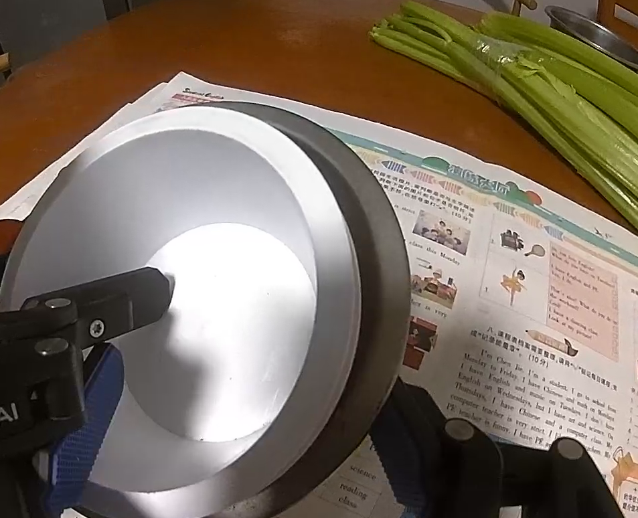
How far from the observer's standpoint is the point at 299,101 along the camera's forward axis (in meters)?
0.32

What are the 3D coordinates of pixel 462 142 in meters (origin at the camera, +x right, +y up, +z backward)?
(0.115, 0.088, -0.300)

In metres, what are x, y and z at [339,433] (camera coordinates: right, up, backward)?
(0.006, -0.040, -0.089)

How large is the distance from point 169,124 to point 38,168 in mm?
227

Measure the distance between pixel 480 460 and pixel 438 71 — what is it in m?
0.39

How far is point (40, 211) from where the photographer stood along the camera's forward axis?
4.28 inches

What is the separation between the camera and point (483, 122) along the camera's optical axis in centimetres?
32.2

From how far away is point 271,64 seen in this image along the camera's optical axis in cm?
35.9

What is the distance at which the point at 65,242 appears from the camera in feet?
0.38

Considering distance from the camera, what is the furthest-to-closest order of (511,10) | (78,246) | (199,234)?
1. (511,10)
2. (199,234)
3. (78,246)

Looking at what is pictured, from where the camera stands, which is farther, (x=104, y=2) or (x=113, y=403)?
(x=104, y=2)

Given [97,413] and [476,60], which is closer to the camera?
[97,413]

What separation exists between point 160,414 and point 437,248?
6.72 inches

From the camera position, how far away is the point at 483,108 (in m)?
0.34

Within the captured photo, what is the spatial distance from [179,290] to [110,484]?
0.07 meters

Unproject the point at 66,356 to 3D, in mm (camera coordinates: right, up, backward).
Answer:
(-47, -20, -66)

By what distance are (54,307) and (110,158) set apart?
2.00 inches

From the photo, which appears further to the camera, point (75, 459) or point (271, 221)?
point (271, 221)

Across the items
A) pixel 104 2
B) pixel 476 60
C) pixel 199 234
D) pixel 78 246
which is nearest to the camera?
pixel 78 246

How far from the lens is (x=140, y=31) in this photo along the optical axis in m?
0.42

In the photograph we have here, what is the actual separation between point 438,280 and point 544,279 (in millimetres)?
73

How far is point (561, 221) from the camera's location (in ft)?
0.84

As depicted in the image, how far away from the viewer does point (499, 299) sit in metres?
0.21
